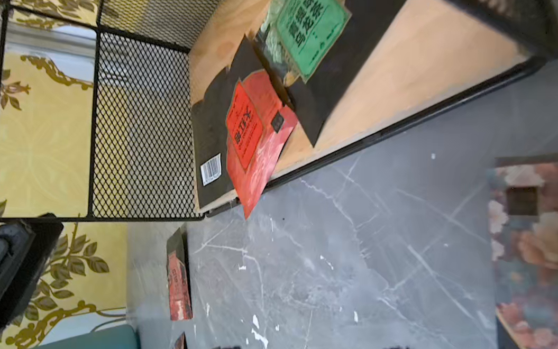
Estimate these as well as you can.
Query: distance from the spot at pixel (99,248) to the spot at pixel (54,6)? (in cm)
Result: Approx. 42.4 centimetres
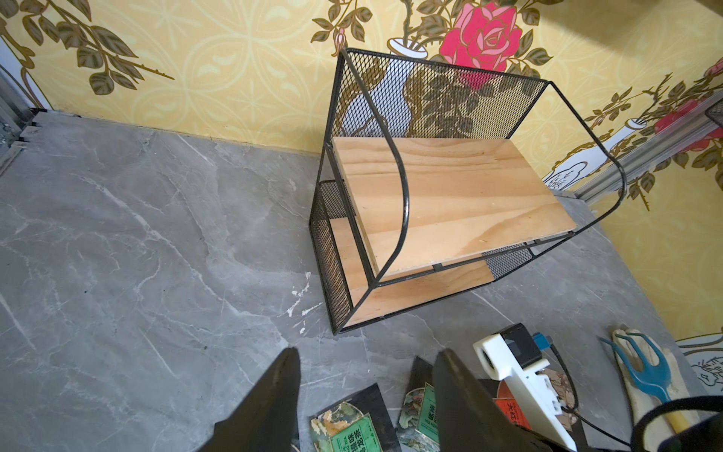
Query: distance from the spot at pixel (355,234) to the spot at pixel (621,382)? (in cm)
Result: Approx. 54.0 centimetres
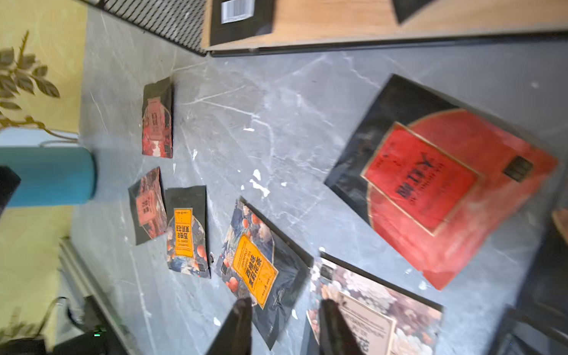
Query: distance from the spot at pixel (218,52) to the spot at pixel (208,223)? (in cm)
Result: Approx. 16.0 centimetres
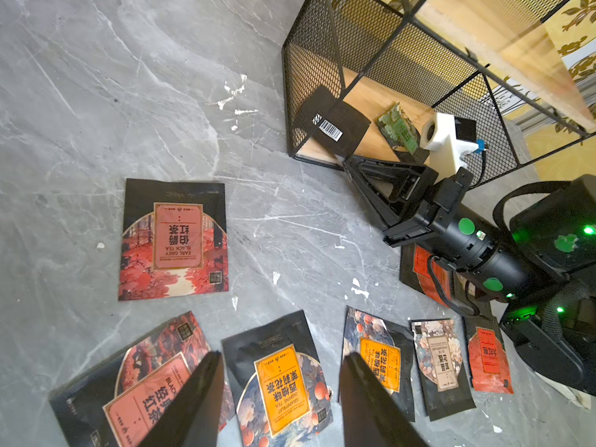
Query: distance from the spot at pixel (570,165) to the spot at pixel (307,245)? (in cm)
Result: Approx. 77.9 centimetres
